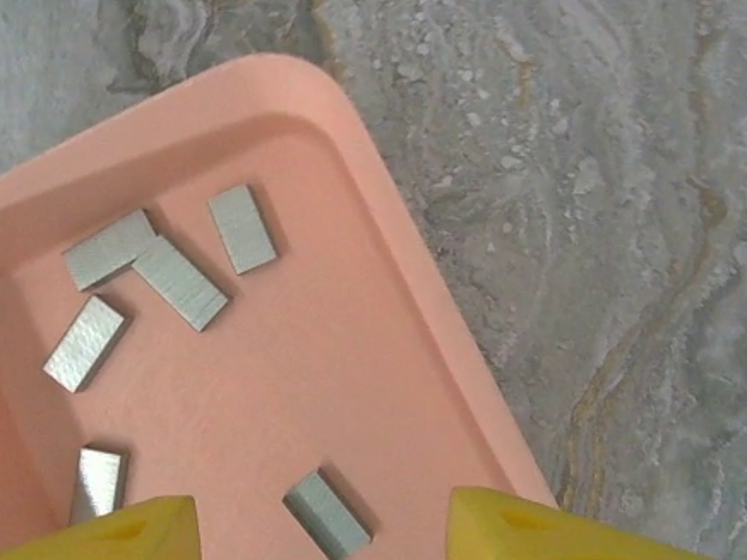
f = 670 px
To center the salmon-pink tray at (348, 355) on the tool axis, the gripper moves 0.8 centimetres right and 2.8 centimetres down.
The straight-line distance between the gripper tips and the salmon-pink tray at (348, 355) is 9.2 centimetres.
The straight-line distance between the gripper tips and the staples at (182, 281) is 10.4 centimetres.
